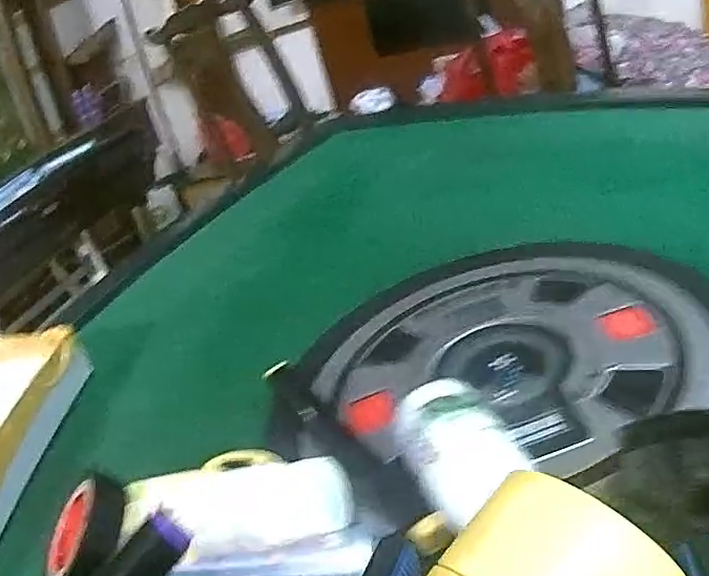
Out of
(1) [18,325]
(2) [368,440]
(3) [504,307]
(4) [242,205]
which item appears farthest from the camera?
(1) [18,325]

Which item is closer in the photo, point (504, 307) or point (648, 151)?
point (504, 307)

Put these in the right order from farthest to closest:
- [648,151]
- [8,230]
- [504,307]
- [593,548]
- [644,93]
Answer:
[8,230] > [644,93] > [648,151] > [504,307] > [593,548]

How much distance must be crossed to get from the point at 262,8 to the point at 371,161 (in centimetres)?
223.8

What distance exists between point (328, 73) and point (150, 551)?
256.3 cm

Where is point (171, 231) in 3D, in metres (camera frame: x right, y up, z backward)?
(-0.185, 0.060, -0.638)

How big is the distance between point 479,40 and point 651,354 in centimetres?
127.5

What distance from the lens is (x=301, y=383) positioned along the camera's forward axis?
1.053 feet

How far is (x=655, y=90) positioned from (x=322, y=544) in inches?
21.31

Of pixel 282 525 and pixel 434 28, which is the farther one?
pixel 434 28

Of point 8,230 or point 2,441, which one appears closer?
point 2,441

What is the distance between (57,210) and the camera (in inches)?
64.44

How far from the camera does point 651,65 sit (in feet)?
5.27

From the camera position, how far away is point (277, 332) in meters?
0.38

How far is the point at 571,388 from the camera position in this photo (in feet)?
0.82

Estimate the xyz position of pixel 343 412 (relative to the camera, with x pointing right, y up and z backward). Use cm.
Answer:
(-0.5, -5.5, -28.8)

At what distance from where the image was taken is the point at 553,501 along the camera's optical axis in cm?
9.6

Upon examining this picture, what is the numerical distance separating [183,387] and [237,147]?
2352mm

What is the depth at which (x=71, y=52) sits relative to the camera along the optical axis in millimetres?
3054

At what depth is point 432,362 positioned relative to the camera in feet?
0.98

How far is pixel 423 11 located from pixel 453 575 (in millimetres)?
2347

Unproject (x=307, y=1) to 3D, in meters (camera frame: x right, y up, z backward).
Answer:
(-0.245, 1.128, -2.420)

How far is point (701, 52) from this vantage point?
5.304 feet
